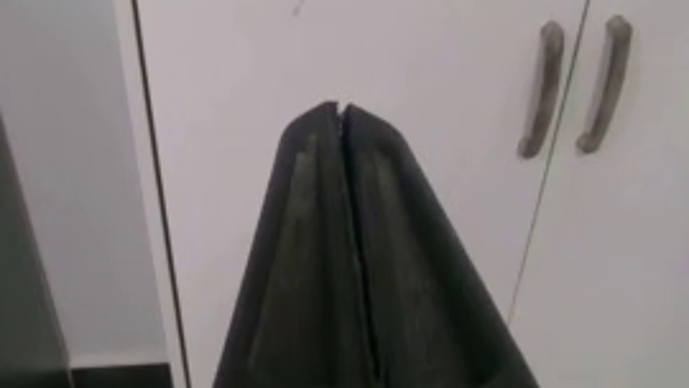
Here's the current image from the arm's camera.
* **point (657, 49) compared to point (118, 379), nearer:** point (657, 49)
* **point (230, 3) range from camera:** 41.1 centimeters
* **range to point (57, 310):** 91.0 centimeters
* **larger camera distance point (557, 172) or point (588, 386):** point (588, 386)
* **lens-to-point (399, 29) distance:** 43.7 centimeters
* **3D distance between point (588, 386) and point (230, 3):** 44.5 centimeters
* **estimated 3D distance, point (399, 29) to point (57, 310):** 62.5 centimeters
